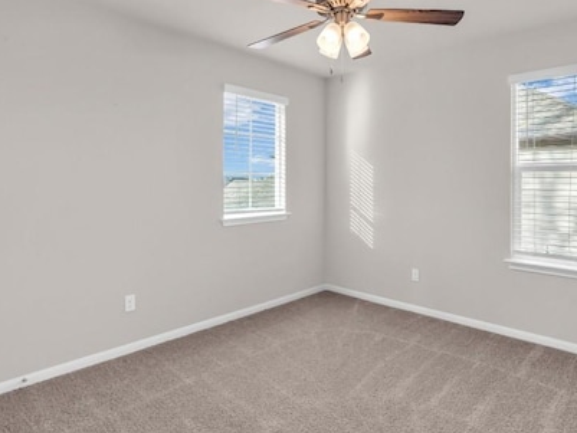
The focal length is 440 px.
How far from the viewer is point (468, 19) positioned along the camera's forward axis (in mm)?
2960

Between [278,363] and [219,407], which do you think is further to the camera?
[278,363]

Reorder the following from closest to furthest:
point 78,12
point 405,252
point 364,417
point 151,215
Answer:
point 364,417, point 78,12, point 151,215, point 405,252

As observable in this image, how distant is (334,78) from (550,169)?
7.82ft

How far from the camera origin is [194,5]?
9.46ft

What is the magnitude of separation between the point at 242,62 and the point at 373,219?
6.43 ft

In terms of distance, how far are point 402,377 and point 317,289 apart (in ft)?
6.71

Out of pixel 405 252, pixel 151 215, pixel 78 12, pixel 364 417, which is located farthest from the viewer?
pixel 405 252

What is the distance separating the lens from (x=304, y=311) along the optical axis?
167 inches

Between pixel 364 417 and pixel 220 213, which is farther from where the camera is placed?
pixel 220 213

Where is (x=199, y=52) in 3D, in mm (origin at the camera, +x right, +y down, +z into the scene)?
(-719, -1346, 3574)

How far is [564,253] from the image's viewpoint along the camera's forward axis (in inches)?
124

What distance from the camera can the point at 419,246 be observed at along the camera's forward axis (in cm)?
403

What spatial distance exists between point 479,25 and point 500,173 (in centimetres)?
116

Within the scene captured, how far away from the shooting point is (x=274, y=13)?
297 centimetres

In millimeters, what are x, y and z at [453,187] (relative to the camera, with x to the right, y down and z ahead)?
(1446, -253, 3712)

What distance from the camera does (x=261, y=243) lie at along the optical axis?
13.9ft

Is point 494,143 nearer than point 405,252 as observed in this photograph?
Yes

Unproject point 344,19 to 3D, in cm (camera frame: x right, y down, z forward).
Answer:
(29, -100, 215)

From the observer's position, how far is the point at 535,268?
324 cm

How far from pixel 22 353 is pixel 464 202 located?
3.33 meters

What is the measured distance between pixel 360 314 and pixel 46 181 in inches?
108

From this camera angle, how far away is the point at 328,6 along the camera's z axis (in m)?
2.11
